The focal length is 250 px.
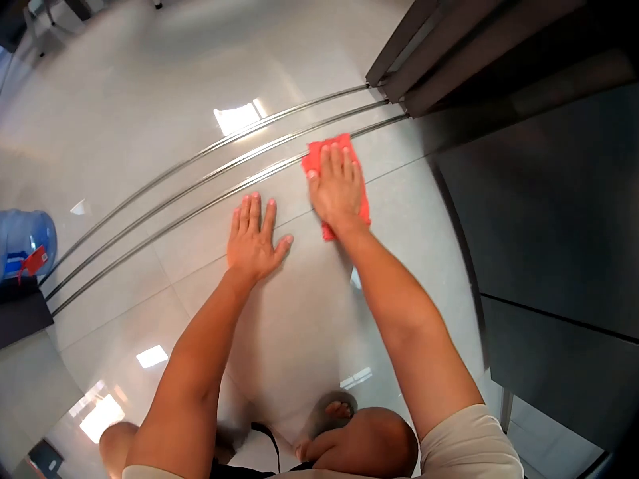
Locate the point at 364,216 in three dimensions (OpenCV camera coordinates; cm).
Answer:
(9.6, -4.9, 52.1)

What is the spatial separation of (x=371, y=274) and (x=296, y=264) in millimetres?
197

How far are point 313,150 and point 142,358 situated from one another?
2.225 feet

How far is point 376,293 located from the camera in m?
0.349

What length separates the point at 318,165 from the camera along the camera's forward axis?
0.505m

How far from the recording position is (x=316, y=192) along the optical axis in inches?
19.37

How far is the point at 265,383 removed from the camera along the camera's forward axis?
50.0 cm

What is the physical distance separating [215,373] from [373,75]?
0.673 metres

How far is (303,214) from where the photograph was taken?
519mm

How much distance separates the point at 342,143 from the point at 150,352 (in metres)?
0.702

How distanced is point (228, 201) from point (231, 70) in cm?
116.5

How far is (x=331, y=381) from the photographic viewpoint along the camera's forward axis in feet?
1.722

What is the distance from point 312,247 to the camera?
523 mm

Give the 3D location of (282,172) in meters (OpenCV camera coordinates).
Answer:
(-0.077, -0.142, 0.505)

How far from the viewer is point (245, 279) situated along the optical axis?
0.429 m

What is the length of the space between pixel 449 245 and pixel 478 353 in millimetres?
389

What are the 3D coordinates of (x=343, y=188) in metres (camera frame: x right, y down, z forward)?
(0.049, -0.104, 0.491)

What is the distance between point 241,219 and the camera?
481 mm
